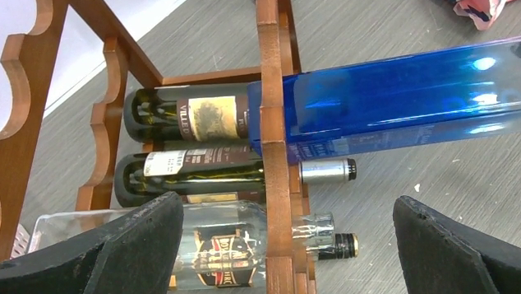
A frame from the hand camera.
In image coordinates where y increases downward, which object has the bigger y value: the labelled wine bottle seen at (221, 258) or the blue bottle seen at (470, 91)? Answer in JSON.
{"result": "the labelled wine bottle"}

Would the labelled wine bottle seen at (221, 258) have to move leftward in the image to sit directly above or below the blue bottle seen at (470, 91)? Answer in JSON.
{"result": "no"}

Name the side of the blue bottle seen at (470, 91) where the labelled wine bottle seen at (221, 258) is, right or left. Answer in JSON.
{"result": "left"}

